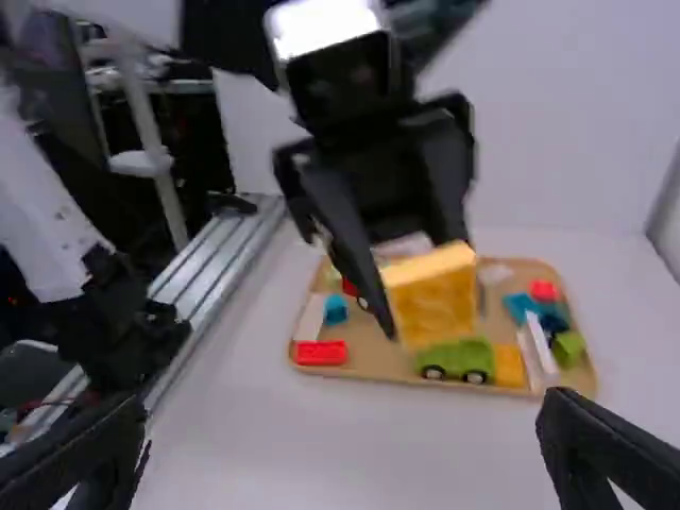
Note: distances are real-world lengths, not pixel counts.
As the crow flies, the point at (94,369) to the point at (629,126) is 81.5 cm.
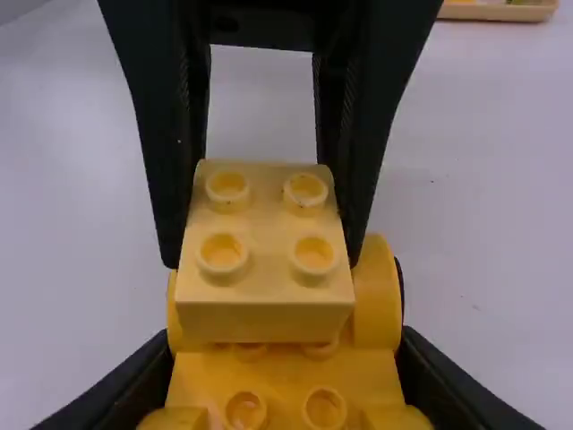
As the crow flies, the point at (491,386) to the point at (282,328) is 7.1 cm.
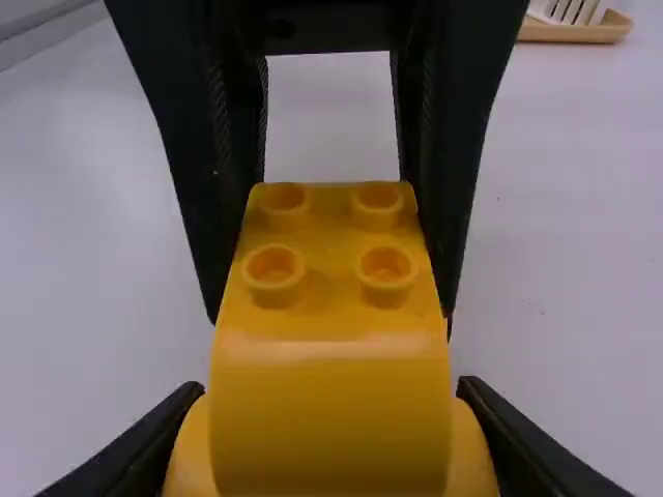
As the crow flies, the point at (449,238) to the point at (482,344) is 7.3 cm.
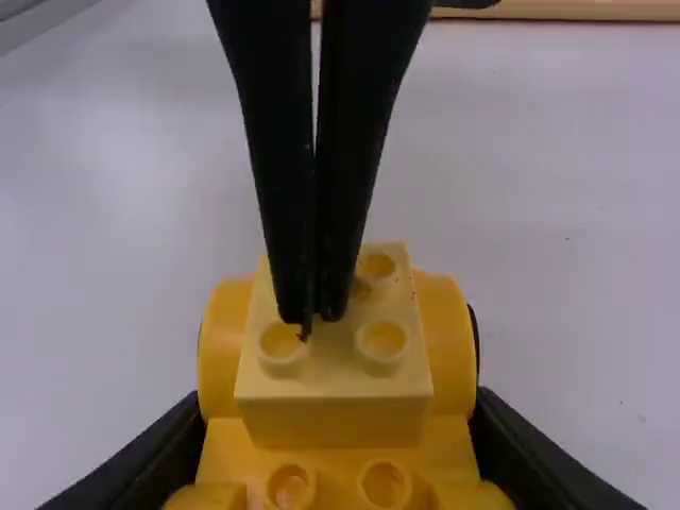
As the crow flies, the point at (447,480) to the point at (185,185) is 15.1 cm.
